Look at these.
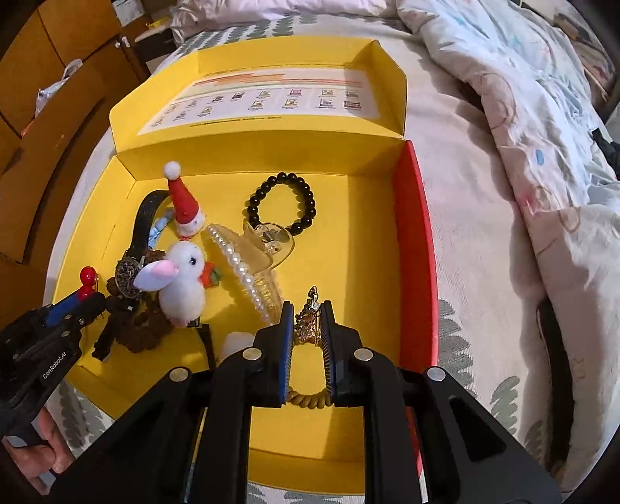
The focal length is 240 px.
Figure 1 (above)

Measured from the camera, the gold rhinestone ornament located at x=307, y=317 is 0.135 m away.
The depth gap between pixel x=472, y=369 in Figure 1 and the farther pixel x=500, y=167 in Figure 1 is 0.073 m.
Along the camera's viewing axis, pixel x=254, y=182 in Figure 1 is 0.226 m out.
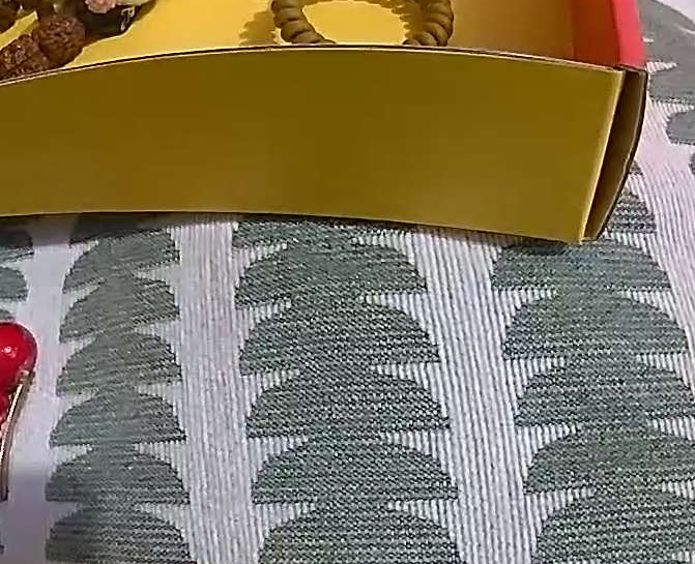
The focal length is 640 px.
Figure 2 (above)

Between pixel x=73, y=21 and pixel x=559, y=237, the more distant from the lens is pixel x=73, y=21.
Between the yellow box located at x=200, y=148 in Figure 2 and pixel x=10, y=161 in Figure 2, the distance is 0.061 m.
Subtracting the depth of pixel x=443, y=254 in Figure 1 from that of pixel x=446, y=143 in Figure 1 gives 0.047 m.
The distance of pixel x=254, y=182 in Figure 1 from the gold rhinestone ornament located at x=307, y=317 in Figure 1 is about 0.149 m.
